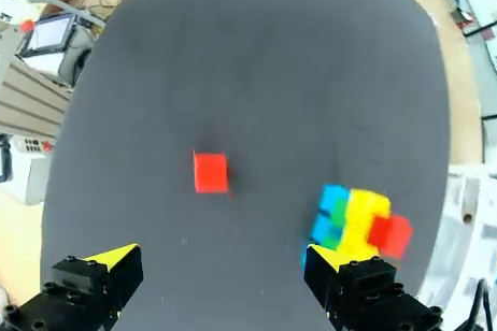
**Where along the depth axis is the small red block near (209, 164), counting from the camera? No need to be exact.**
21 centimeters from the camera.

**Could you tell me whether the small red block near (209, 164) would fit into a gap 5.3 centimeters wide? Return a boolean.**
true

